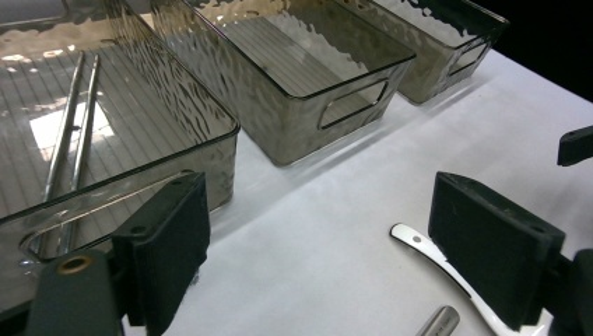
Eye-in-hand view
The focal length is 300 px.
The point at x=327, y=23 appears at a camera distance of 347 mm.
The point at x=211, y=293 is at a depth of 193 mm.
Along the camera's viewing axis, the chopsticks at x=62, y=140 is 240 mm out.
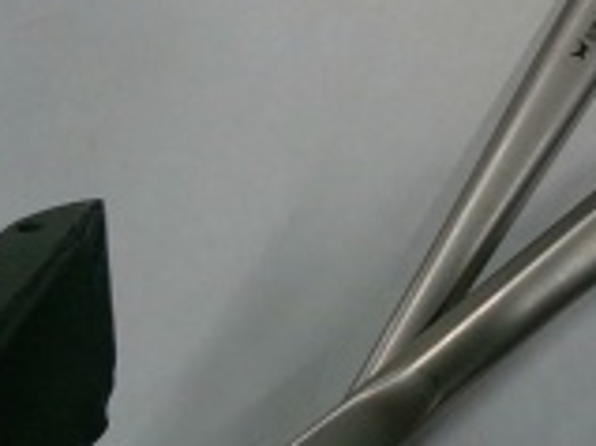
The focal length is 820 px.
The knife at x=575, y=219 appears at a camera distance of 140 mm.
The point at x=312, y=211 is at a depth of 144 mm.
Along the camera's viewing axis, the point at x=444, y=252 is 140 mm out.
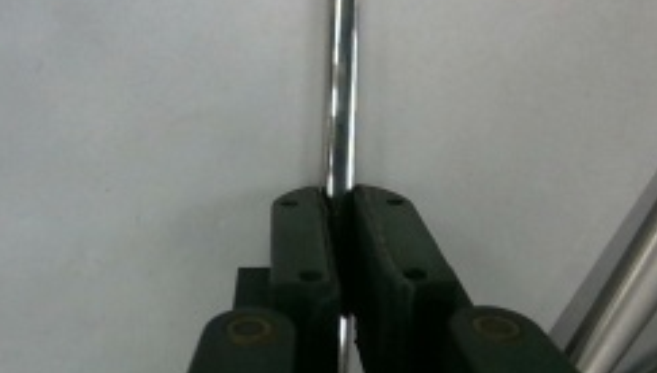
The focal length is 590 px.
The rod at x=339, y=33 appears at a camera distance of 106 mm.
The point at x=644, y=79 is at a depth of 114 mm.
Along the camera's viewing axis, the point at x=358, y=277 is 88 mm out.
